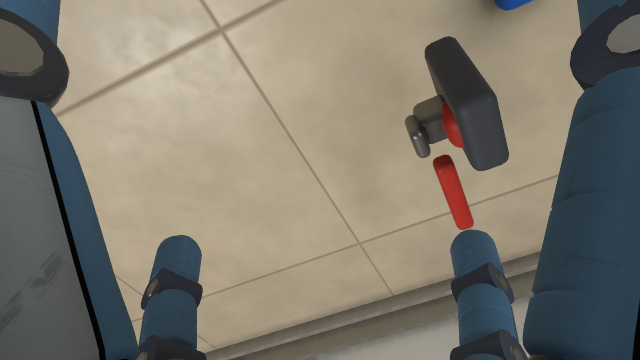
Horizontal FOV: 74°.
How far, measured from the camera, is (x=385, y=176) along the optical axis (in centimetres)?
91.1

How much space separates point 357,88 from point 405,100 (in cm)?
9.5

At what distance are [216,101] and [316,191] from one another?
11.53 inches

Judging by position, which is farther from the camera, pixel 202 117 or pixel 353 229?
pixel 353 229

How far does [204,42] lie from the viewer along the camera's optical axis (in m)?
0.696

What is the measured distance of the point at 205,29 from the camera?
682 millimetres

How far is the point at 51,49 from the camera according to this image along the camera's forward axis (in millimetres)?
64

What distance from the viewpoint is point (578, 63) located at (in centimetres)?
6.3

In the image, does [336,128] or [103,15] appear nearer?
[103,15]

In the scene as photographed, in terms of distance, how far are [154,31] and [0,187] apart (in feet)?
2.339

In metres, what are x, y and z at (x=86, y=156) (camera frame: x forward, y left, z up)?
(0.834, 0.458, 0.046)

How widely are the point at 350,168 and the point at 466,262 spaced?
73.0 centimetres

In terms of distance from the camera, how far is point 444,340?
110.4 cm

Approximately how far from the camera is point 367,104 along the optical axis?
790 millimetres

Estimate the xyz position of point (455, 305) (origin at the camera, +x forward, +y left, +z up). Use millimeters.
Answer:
(1133, -361, -335)

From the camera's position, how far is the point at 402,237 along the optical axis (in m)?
1.046

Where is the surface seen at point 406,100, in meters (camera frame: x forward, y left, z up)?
(0.789, -0.161, 0.148)

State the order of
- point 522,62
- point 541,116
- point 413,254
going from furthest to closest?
point 413,254, point 541,116, point 522,62

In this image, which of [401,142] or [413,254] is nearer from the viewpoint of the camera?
[401,142]

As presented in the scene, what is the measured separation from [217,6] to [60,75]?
25.98 inches

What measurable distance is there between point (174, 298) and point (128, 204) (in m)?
0.859

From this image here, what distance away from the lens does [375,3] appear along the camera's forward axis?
0.669 metres

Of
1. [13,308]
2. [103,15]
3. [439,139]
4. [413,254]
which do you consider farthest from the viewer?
[413,254]
